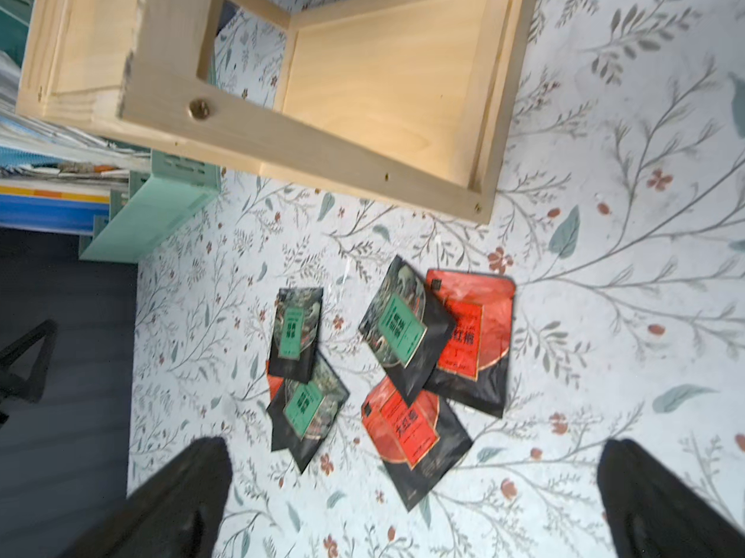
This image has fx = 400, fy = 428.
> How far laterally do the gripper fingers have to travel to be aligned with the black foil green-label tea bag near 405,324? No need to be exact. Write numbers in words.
thirteen millimetres to the left
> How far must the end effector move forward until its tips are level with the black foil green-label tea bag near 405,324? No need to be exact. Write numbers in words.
two hundred two millimetres
